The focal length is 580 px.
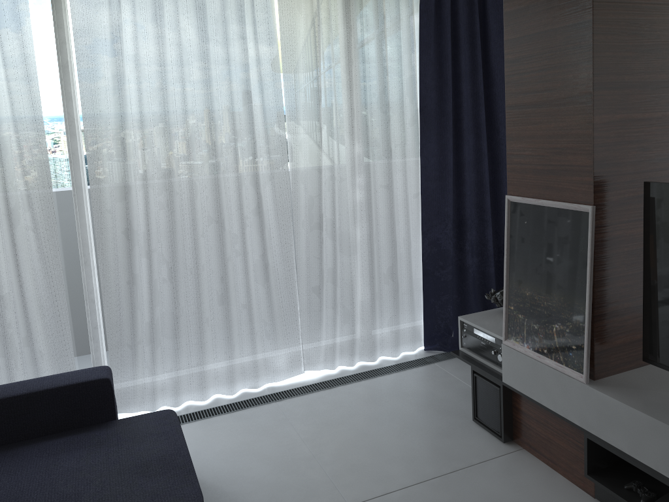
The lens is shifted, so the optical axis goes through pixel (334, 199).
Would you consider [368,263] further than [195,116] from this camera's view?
Yes

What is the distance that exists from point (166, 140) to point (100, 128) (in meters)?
0.34

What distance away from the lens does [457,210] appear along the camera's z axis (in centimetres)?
401

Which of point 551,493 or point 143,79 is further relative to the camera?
point 143,79

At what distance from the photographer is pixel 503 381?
8.97 ft

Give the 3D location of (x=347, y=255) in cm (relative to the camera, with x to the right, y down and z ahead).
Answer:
(9, 36, 369)

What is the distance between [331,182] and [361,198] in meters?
0.25

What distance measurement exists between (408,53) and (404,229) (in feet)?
3.75

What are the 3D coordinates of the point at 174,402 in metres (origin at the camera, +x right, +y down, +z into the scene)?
(-0.92, 1.17, 3.32)

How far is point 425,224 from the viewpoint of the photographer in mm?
3878

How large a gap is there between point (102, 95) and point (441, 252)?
91.5 inches

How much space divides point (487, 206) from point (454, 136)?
1.77 ft

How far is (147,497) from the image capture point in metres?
2.05

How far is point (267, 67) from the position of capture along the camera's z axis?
339 centimetres

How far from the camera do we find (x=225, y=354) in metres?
3.42

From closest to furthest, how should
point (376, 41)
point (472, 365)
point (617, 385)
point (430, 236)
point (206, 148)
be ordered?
point (617, 385) → point (472, 365) → point (206, 148) → point (376, 41) → point (430, 236)

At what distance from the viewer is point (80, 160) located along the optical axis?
3.15 meters

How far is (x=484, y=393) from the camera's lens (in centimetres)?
289

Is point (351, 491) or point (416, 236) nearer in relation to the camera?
point (351, 491)

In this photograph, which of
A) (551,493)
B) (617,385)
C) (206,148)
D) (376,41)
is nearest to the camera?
(617,385)

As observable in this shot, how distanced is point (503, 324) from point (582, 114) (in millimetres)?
1050

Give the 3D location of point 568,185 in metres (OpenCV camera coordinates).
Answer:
(0.94, -0.06, 2.31)

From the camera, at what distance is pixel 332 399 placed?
335cm
